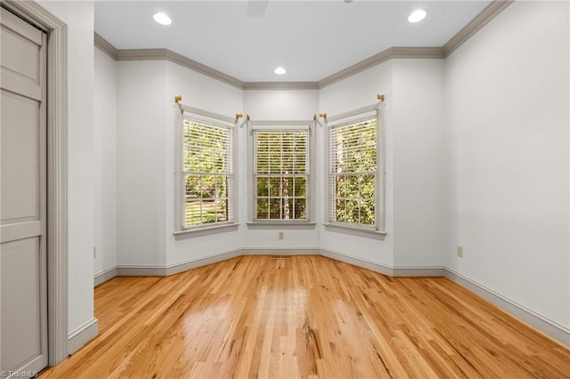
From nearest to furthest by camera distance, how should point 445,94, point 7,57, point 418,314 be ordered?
point 7,57, point 418,314, point 445,94

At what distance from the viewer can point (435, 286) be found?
2.97 m

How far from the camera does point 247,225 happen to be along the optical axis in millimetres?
4270

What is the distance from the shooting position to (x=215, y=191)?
3.94 metres

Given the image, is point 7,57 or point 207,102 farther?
point 207,102

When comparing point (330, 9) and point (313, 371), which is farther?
point (330, 9)

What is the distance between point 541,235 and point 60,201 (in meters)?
3.43

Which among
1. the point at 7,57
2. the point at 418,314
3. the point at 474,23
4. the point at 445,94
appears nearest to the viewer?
the point at 7,57

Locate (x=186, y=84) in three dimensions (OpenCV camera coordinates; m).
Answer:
(-1.33, -1.42, 3.56)

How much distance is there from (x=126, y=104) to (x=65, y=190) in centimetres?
204

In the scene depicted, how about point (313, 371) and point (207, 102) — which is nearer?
point (313, 371)

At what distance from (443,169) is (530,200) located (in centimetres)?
120

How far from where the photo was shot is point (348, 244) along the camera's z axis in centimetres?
384

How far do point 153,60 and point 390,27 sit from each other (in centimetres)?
285

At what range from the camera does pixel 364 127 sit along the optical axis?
369 cm

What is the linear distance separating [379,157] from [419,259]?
1381 millimetres

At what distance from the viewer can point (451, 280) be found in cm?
312

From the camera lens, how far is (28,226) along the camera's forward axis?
1.51m

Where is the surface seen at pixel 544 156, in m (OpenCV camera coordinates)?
(1.97, -0.25, 2.01)

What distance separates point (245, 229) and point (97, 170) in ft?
7.02

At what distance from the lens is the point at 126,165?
10.9ft

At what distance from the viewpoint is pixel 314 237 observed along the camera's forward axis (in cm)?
427

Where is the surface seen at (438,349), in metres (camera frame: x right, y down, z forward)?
(1.03, 1.07, 1.78)
